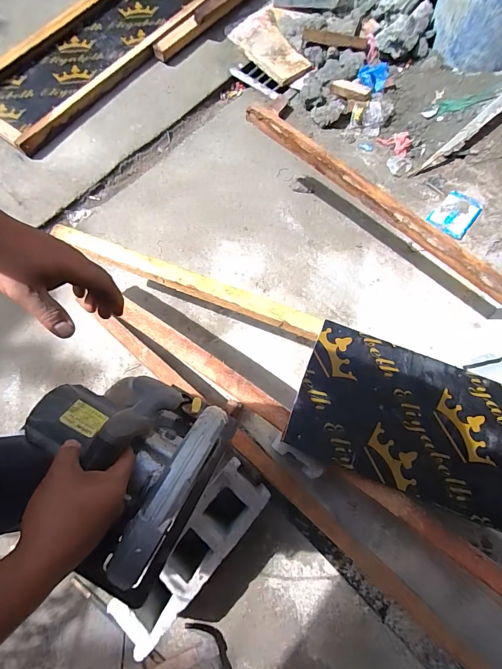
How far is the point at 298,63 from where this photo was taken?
53.19 inches

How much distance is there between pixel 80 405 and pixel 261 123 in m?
0.913

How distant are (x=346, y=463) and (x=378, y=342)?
284 mm

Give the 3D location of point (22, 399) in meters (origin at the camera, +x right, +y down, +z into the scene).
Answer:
(-0.670, 0.190, 1.002)

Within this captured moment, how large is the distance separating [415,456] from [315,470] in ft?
0.707

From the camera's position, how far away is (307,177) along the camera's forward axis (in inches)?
48.65

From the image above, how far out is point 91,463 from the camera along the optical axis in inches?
13.78

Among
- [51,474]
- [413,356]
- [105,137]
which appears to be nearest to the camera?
[51,474]

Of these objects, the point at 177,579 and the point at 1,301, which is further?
the point at 1,301

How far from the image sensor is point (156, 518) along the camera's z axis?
1.195 ft

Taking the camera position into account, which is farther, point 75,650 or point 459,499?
point 75,650

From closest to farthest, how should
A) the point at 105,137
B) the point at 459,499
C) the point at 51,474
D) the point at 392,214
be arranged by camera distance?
the point at 51,474 → the point at 459,499 → the point at 392,214 → the point at 105,137

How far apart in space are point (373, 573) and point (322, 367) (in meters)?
0.521

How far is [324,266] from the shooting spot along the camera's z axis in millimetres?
1140

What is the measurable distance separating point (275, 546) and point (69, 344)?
2.727 feet

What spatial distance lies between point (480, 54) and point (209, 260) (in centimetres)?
117.7

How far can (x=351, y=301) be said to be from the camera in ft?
3.598

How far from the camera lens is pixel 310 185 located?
123.0 centimetres

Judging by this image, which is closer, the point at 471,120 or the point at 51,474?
the point at 51,474

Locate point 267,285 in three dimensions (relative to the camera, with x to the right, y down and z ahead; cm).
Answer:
(5.4, -16.0, 111.4)

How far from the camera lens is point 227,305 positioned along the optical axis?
0.840 meters

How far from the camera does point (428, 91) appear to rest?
1290 mm

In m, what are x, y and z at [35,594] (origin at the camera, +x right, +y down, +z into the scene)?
(-0.176, 0.212, 0.278)
